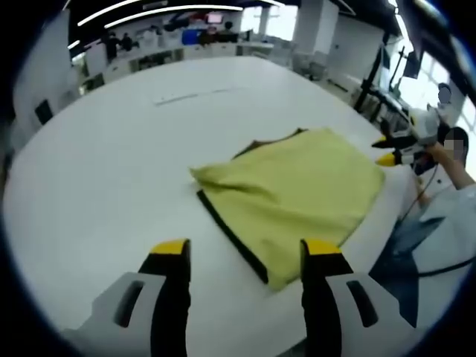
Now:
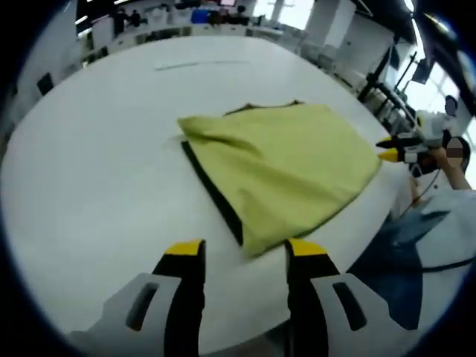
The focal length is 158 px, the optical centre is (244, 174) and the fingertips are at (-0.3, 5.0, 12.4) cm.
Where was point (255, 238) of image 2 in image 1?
[277, 277]
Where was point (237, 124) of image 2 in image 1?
[248, 168]
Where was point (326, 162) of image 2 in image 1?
[333, 193]
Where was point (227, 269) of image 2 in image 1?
[251, 302]
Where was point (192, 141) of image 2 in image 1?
[207, 190]
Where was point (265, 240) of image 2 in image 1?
[285, 277]
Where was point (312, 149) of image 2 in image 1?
[319, 181]
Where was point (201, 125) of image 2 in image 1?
[215, 174]
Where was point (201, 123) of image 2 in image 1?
[215, 172]
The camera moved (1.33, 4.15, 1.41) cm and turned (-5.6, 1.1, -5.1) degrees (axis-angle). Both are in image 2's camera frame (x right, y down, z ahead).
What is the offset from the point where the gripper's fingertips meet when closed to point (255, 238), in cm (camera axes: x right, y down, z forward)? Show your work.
In image 1: (277, 277)
Lens distortion: too large to triangulate
Depth ≈ 14.0 cm
Right of the camera ≈ 1.1 cm
Down from the camera ≈ 6.0 cm
Offset = (right, down, depth) − fingertips = (1.1, 6.0, 14.0) − (-0.3, 5.0, 12.4) = (1.4, 1.0, 1.6) cm
Between the fingers? no
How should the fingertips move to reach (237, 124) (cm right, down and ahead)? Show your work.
In image 1: (248, 168)
Lens distortion: small
With the camera's turn undone = (248, 168) rotated by (5.6, -1.1, 5.1) degrees = (246, 153)
Shift in y = 153 − 124 = 29 px
Pixels from centre = 153 − 174 = -21 px
Depth = (focal length × move down − pixels from centre × move ahead) / shift = (158 × 4.15 − (-21) × 1.41) / 29 = (655.7 − (-29.61)) / 29 = 685.31 / 29 = 23.6 cm
Right of the camera ≈ -1.0 cm
Down from the camera ≈ -7.7 cm
Offset = (right, down, depth) − fingertips = (-1.0, -7.7, 23.6) − (-0.3, 5.0, 12.4) = (-0.7, -12.7, 11.2) cm
Between the fingers? no
